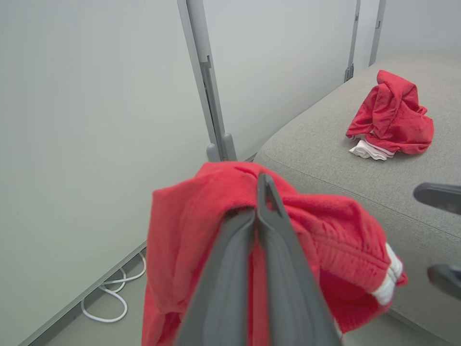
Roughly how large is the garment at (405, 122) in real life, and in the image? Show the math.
Real size ≈ 14.0 cm
Endpoints: (363, 102), (432, 136)
Apparent size = sqrt((432 - 363)^2 + (136 - 102)^2) = 77 px
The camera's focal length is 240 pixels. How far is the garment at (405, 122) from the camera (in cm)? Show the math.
Depth = focal length * real size / apparent size = 240 * 14.0 / 77 = 43.6 cm
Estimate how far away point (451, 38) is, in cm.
100.5
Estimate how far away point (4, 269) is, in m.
0.428
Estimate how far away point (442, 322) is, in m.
0.381
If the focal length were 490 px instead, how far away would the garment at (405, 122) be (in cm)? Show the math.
Depth = focal length * real size / apparent size = 490 * 14.0 / 77 = 89.1 cm
